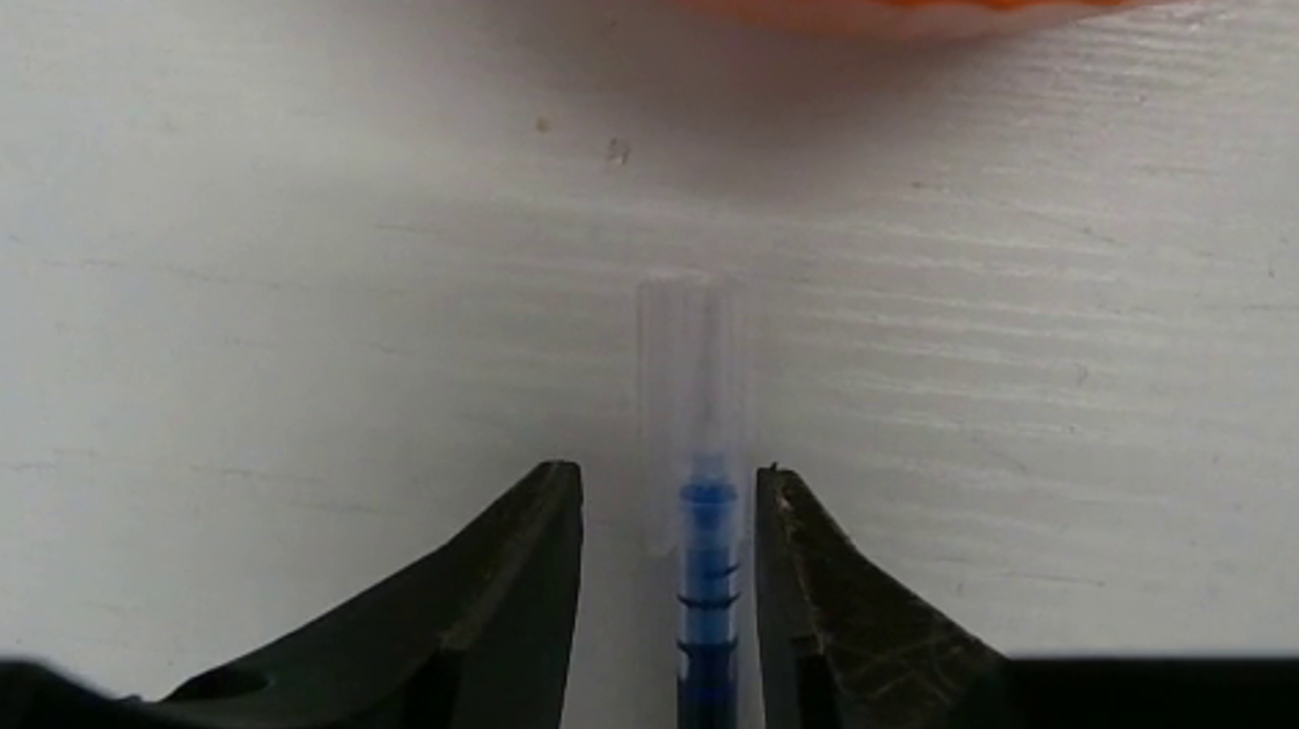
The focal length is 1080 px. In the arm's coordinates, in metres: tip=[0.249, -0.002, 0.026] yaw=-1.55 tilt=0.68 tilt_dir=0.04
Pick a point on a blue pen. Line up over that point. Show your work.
Blue pen: pixel (689, 345)
Spot straight below the gripper: (672, 451)
Gap right in the picture ≈ 0.003 m
Gap up in the picture ≈ 0.016 m
Picture right, in the arm's axes = (cos(yaw), sin(yaw)) = (cos(-1.55), sin(-1.55)) = (0.021, -1.000)
Picture up, in the arm's axes = (-sin(yaw), cos(yaw)) = (1.000, 0.021)
Move = gap right × picture right + gap up × picture up = 0.003 × (0.021, -1.000) + 0.016 × (1.000, 0.021) = (0.016, -0.003) m
Goal = tip + move = (0.249, -0.002) + (0.016, -0.003) = (0.265, -0.005) m
Distance to move = √(0.016² + (-0.003)²) = 0.016 m
Lined up before the move (within 0.02 m)? 0.016 < 0.02, so yes
